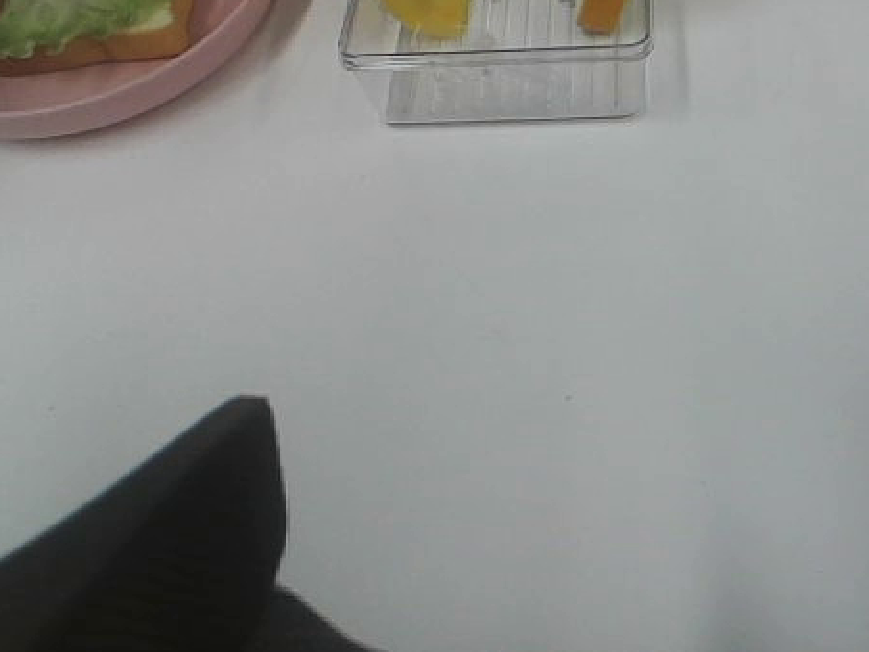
[INFO] the plate at <79, 112> approach-axis distance ahead of gripper: 32.4cm
[INFO] TCP lateral offset to the plate at <79, 112>: 21.7cm to the left
